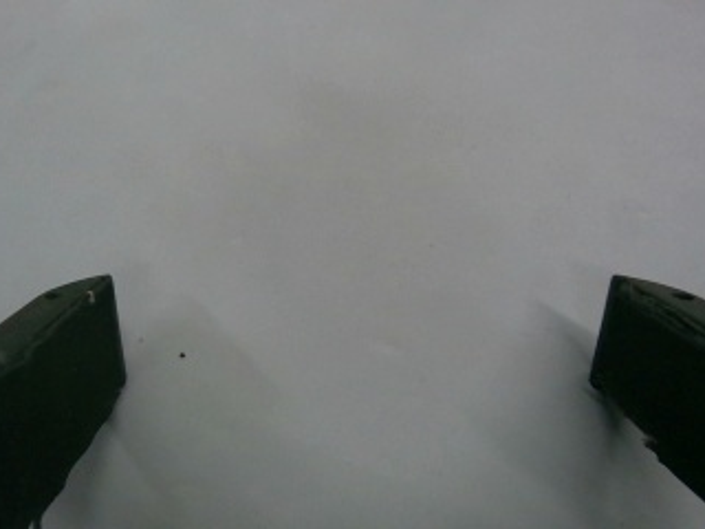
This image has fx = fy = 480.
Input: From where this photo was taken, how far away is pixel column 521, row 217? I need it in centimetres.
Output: 11.5 cm.
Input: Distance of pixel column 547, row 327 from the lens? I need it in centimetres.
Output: 10.4 cm.
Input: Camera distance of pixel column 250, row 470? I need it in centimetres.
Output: 8.7 cm.
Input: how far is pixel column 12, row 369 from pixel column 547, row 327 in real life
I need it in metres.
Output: 0.096 m.
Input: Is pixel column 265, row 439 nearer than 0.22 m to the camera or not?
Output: Yes.
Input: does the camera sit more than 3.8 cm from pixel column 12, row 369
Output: Yes.
